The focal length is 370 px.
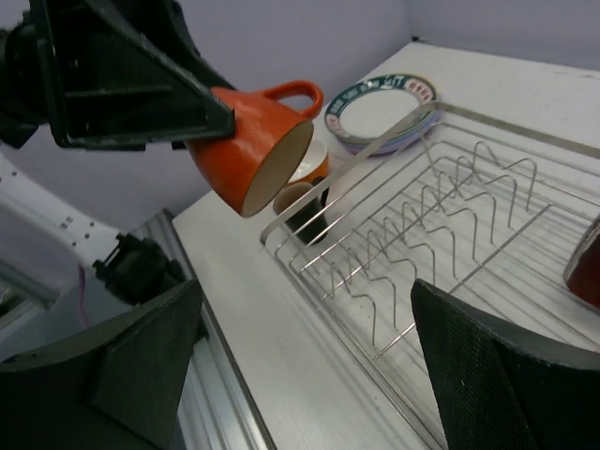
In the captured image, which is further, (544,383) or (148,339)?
(148,339)

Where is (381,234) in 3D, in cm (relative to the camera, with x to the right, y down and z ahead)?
(10.6, 0.6, 53.3)

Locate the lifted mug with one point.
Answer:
(253, 141)

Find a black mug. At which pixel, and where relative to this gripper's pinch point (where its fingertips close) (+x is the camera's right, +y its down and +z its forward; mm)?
(305,211), offset (-2, -45, 368)

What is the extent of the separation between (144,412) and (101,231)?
472mm

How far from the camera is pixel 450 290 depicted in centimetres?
43.4

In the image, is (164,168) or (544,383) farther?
(164,168)

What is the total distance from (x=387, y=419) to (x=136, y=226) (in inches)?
26.42

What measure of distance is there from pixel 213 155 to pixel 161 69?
45 millimetres

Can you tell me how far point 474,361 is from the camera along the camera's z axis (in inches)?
3.53

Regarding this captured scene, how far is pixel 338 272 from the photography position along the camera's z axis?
51.0 centimetres

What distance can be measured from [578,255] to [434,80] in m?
0.518

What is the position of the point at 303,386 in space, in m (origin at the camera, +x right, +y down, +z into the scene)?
(-0.005, 0.184, 0.433)

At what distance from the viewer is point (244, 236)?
0.660 meters

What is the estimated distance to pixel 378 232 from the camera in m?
0.538

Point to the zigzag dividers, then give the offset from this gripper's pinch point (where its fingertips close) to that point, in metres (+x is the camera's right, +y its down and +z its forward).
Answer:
(441,216), offset (0.186, -0.038, 0.361)

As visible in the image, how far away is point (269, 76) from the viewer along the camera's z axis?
31.36 inches

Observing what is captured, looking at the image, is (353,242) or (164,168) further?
(164,168)

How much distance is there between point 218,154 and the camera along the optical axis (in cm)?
17.6

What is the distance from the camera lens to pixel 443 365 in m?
0.110
